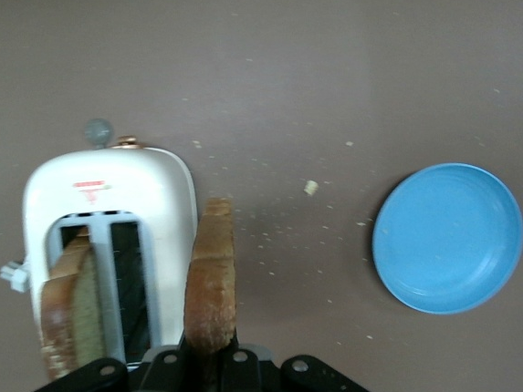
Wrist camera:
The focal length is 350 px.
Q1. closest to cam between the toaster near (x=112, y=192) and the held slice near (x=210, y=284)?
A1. The held slice sits closer.

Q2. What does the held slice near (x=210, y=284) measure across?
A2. I'd put it at 1.7 cm.

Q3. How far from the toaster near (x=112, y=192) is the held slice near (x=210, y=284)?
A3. Estimated: 19.3 cm.

